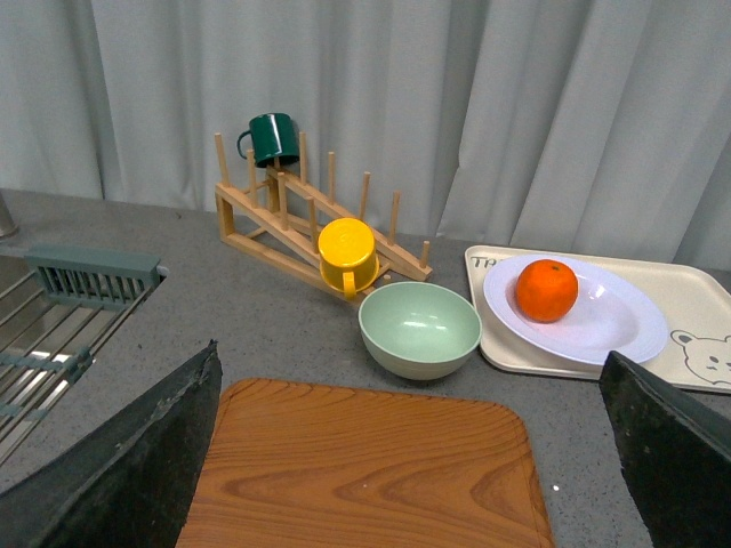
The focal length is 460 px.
Input: By what amount is the surface at (x=263, y=187) deeper than the surface at (x=342, y=328) (cm)?
Output: 17.9
Input: Which is further off, the surface at (x=330, y=258) or the surface at (x=295, y=171)?
Output: surface at (x=295, y=171)
Input: Given the surface at (x=86, y=174) and the surface at (x=396, y=418), return the one closer to the camera.
Output: surface at (x=396, y=418)
